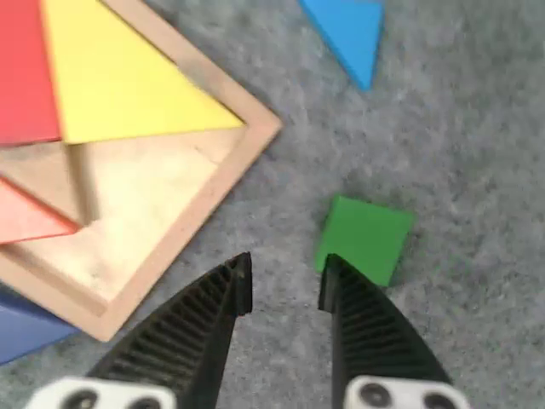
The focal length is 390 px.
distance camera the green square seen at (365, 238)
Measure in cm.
about 17.0 centimeters
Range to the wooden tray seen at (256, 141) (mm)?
about 161 millimeters
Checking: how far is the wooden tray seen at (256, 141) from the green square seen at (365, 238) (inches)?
about 2.5 inches
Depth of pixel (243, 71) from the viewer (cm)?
about 16.1 centimeters
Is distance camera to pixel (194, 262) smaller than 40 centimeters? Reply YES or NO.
YES
